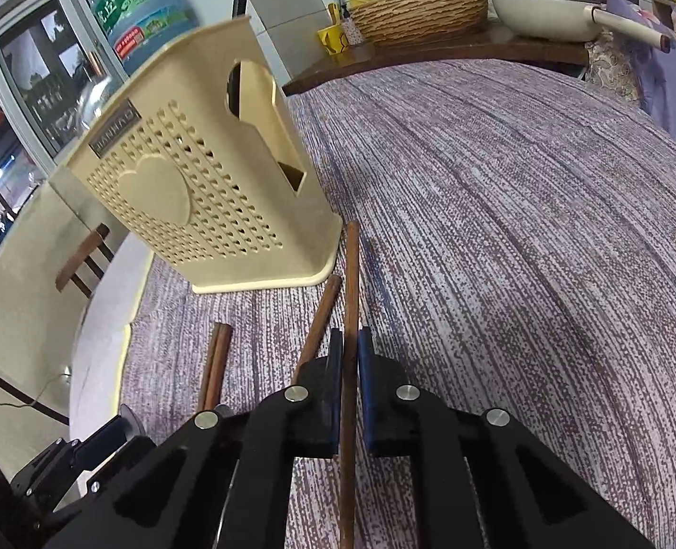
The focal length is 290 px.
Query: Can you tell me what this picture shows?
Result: My black gripper is over a table with a striped purple-grey cloth, with brown chopsticks and a cream perforated plastic holder with a heart shape on it.
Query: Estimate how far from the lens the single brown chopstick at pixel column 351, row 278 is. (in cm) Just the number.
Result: 15.1
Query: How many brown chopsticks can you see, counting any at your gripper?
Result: I can see four brown chopsticks.
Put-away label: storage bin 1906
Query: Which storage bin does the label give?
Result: Storage bin 1906
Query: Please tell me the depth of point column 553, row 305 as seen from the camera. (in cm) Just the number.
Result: 11.5
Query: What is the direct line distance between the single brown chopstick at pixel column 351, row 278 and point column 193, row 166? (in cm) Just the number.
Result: 9.6
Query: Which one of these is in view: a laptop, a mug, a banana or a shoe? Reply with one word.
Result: Mug
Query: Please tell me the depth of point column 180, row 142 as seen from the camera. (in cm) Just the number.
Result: 10.5
